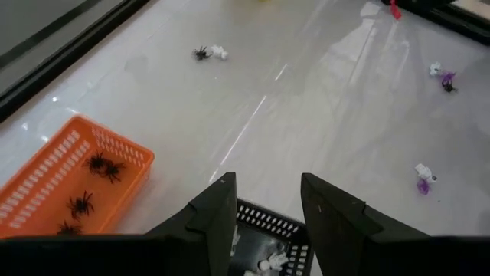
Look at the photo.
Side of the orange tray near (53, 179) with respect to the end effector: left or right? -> Left.
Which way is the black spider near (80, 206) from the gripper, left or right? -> Left.
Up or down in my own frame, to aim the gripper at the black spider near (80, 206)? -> Down.
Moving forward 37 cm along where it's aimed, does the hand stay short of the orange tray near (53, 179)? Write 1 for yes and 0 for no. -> 0
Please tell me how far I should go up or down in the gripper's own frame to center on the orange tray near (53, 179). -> Down by 0.090 m.
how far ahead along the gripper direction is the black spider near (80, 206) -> 0.157 m.
